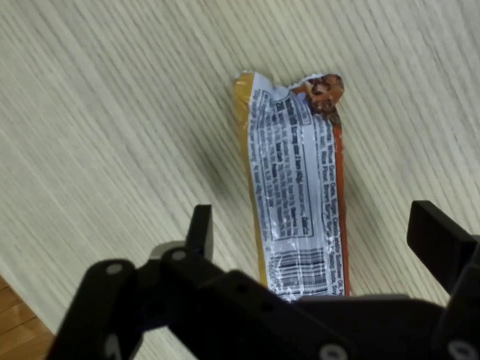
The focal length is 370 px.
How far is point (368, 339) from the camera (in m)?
0.083
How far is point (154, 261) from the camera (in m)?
0.120
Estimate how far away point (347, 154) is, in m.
0.184
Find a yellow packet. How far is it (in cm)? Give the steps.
Position in the image: (289, 123)
Endpoints: (249, 187), (343, 184)
Span in the image = √((343 - 249)² + (187 - 184)²) = 94 px
Physical span ≈ 4.5 cm
Distance from the camera = focal length × physical span / span in the image = 370 × 4.5 / 94 = 17.7 cm
